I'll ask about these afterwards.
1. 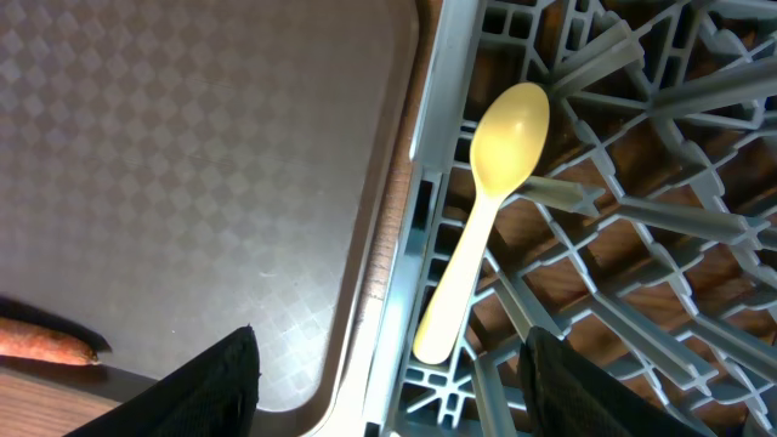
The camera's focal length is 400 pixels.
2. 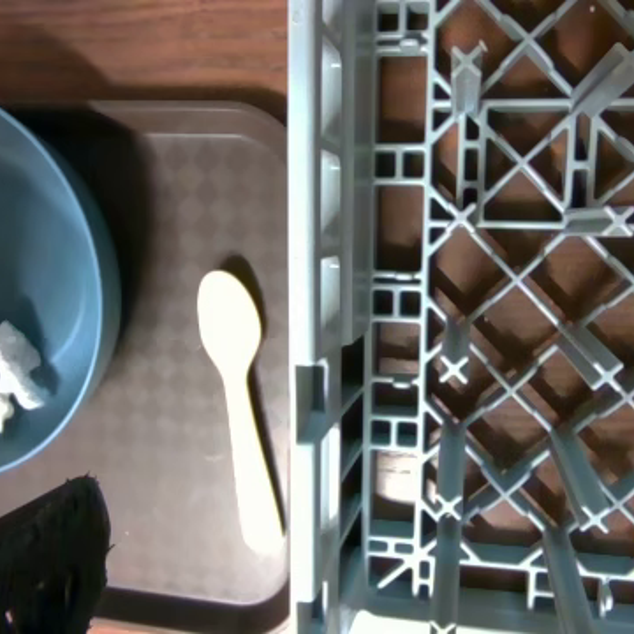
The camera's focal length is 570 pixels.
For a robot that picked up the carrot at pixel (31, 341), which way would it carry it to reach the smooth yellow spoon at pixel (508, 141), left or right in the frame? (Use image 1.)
right
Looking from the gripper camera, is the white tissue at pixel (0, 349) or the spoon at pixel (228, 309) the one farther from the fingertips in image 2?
the white tissue
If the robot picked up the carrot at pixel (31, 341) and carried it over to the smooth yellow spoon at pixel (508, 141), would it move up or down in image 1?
up
